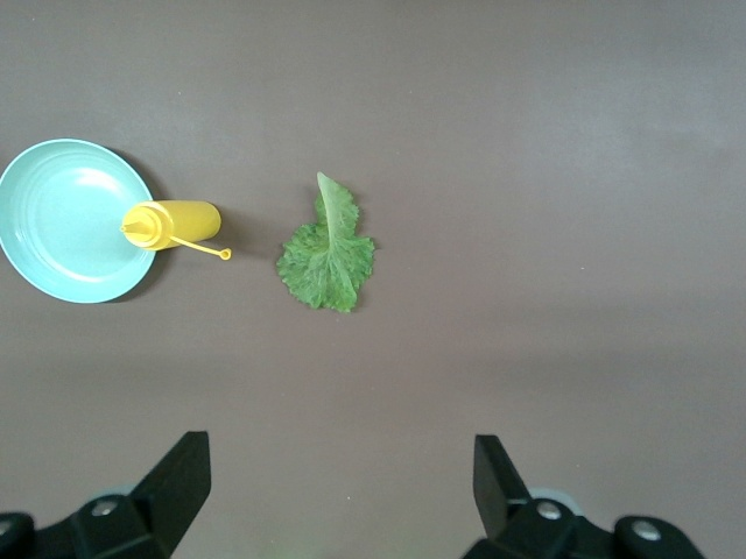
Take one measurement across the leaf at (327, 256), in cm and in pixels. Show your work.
Actual size ≈ 14.1 cm
Opposite edges: (305, 303), (354, 204)
Size in pixels = sqrt((354 - 305)^2 + (303 - 204)^2) = 110 px
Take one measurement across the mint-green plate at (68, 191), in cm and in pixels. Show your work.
Actual size ≈ 19.8 cm
Opposite edges: (77, 140), (77, 302)
Size in pixels = 302 - 140 = 162 px
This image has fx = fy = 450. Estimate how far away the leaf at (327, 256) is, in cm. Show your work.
Distance = focal length * actual size / size in pixels = 450 * 14.1 / 110 = 57.7 cm
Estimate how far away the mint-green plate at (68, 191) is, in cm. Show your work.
Distance = focal length * actual size / size in pixels = 450 * 19.8 / 162 = 55.0 cm
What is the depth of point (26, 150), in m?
0.525
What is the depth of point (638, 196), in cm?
55.9
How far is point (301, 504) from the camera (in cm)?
64.2
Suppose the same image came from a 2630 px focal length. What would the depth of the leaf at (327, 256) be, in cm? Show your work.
Distance = focal length * actual size / size in pixels = 2630 * 14.1 / 110 = 337.1 cm
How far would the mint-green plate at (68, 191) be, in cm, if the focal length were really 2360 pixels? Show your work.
Distance = focal length * actual size / size in pixels = 2360 * 19.8 / 162 = 288.4 cm
